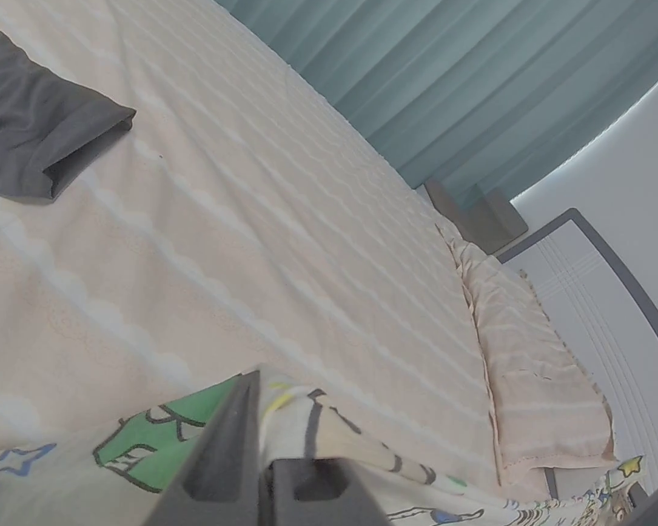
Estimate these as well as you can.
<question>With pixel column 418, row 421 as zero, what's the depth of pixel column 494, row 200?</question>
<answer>41.8 inches behind.</answer>
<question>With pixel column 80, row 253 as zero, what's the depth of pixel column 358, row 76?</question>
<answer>38.7 inches behind.</answer>
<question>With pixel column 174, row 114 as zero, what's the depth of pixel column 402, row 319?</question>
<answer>6.8 inches behind.</answer>
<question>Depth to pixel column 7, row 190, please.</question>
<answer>It's about 5.2 inches away.</answer>
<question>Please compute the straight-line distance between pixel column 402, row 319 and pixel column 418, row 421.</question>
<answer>roughly 6.0 inches</answer>
